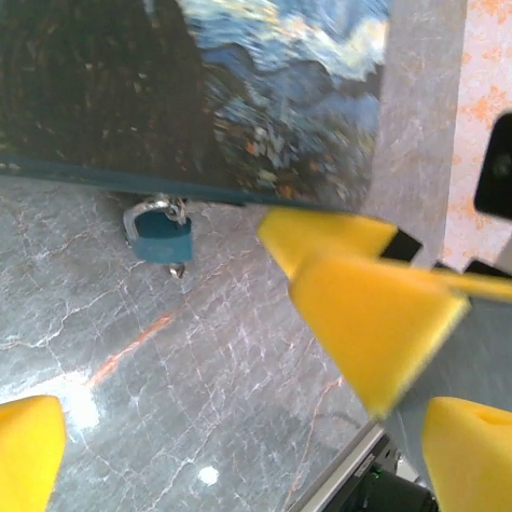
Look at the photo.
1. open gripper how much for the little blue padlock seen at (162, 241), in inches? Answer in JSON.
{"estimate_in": 1.0}
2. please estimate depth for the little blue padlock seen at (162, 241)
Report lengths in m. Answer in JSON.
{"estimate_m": 0.167}
